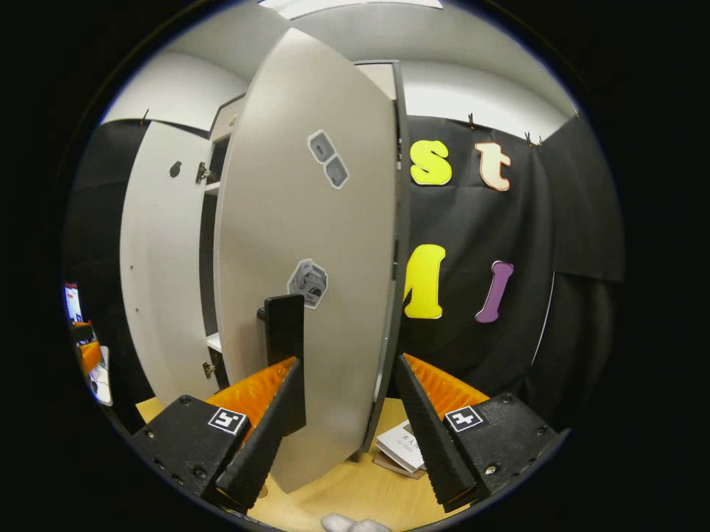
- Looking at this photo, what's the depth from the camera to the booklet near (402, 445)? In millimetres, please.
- 357 mm
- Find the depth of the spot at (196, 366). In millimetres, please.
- 430 mm
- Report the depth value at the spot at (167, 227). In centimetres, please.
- 34.6 cm
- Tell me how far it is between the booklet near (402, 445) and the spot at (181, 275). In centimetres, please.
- 72.9 cm
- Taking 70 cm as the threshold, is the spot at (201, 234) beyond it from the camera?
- no
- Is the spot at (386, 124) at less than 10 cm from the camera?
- no
